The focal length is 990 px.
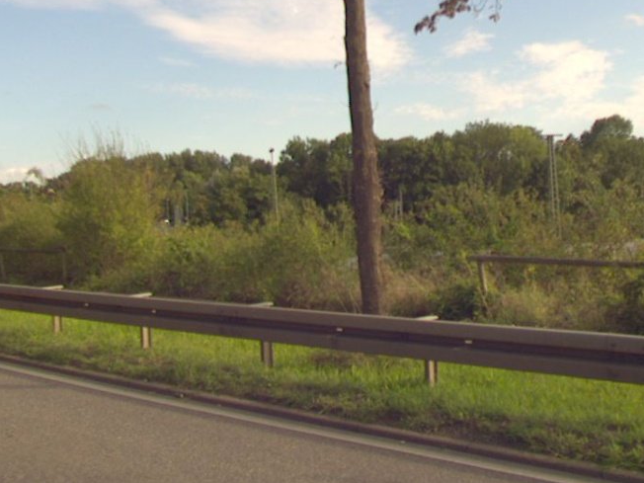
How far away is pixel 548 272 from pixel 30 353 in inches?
271

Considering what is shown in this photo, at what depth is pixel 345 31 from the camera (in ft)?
29.1

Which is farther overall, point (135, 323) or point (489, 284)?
point (489, 284)

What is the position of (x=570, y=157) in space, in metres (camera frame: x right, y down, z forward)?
(3.36, -1.10, 13.14)

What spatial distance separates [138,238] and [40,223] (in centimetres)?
341

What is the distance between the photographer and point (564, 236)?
548 inches

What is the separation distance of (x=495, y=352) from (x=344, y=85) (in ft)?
9.89

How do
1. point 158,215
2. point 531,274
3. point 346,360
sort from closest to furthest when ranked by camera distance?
point 346,360
point 531,274
point 158,215

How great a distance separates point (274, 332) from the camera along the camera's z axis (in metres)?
8.63

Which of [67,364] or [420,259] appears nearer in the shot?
[67,364]

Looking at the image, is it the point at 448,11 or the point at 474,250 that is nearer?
the point at 448,11

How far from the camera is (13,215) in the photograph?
2198 centimetres

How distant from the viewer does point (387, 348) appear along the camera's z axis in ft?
25.1

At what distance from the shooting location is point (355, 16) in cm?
880

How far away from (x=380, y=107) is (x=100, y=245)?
10758 mm

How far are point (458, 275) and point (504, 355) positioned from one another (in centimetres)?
628

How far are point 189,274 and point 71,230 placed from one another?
12.4 feet

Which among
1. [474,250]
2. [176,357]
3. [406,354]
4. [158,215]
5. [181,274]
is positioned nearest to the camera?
[406,354]

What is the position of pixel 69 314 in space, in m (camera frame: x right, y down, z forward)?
(-2.80, 0.79, 11.13)

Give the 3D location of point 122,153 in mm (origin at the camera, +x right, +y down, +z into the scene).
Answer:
(-3662, -1585, 18348)

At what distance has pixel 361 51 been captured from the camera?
28.8 feet

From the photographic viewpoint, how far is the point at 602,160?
521 inches

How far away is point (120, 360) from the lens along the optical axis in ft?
33.6
